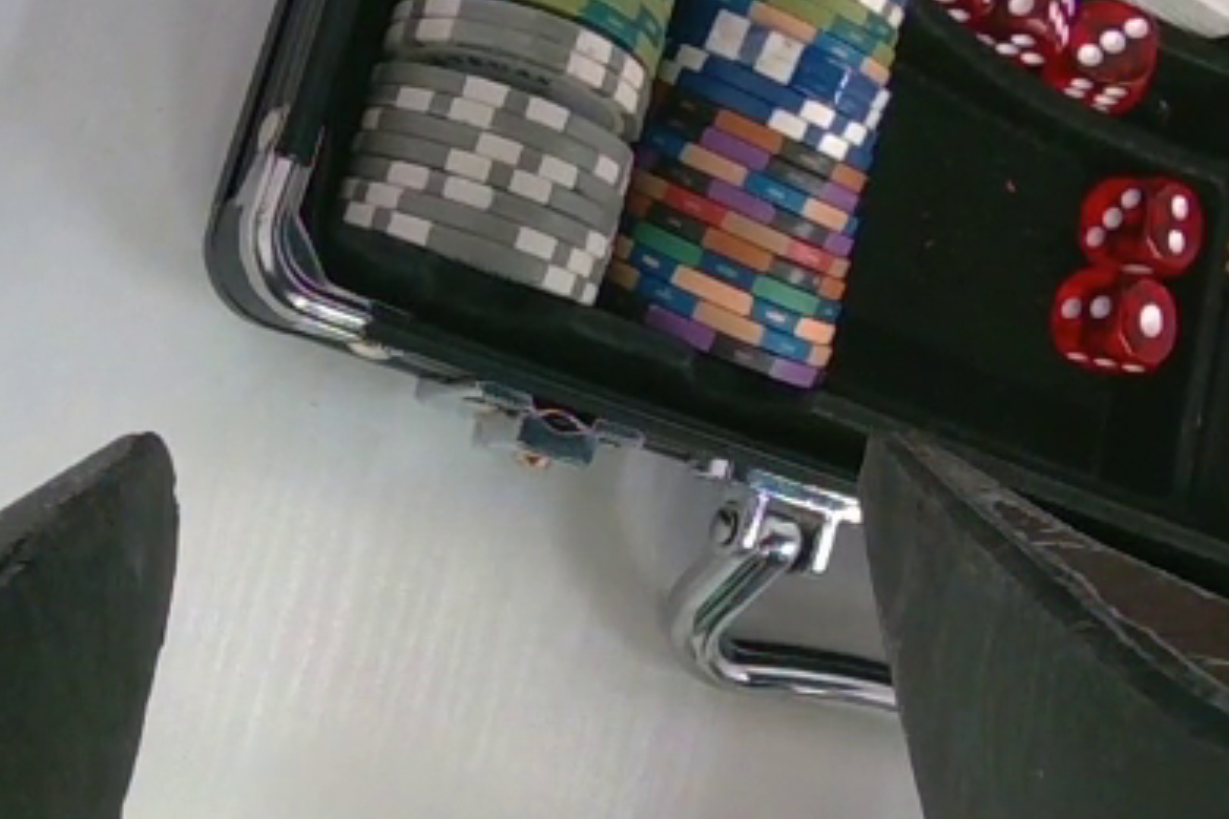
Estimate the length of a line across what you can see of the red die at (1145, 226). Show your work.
True size: about 2.3 cm
Opposite edges: (1082, 226), (1202, 226)
Size in the image = 1202 - 1082 = 120 px
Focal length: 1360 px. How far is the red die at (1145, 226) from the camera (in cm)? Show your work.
Depth = focal length * true size / size in the image = 1360 * 2.3 / 120 = 26.1 cm
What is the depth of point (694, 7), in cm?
20.8
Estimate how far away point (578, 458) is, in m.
0.195
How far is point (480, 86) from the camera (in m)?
0.179
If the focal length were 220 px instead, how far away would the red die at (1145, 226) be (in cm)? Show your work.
Depth = focal length * true size / size in the image = 220 * 2.3 / 120 = 4.2 cm
